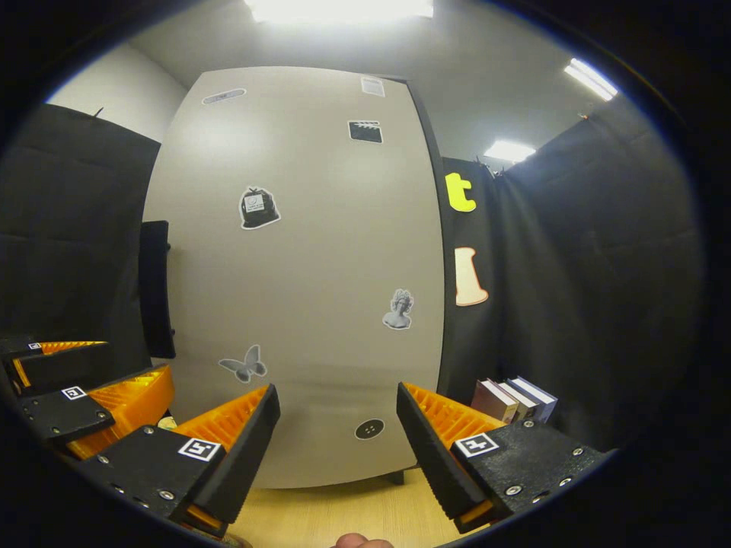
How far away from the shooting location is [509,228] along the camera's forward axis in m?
1.047

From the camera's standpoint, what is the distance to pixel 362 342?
0.834 ft

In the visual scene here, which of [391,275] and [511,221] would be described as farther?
[511,221]

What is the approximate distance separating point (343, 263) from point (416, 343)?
0.451ft

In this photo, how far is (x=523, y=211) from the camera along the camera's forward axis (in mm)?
990

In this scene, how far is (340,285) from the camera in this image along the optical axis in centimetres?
24.9

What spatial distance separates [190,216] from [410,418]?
27.1cm

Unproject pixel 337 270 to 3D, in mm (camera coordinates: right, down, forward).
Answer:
(-28, -4, 249)

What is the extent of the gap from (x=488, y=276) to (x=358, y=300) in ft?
3.064

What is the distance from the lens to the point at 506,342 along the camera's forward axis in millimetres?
898

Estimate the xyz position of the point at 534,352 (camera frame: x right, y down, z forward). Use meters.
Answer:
(0.711, 0.353, 0.775)

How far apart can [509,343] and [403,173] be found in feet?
3.177

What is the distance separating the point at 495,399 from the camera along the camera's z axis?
1.286 ft

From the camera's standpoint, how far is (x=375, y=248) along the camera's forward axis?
0.864ft

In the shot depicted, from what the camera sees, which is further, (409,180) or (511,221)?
(511,221)

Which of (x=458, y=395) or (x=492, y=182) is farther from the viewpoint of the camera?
(x=492, y=182)

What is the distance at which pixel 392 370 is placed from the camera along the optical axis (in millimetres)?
264

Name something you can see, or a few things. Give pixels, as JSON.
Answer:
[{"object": "handle", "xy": [158, 288]}, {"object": "black cloth wall", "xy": [578, 288]}]
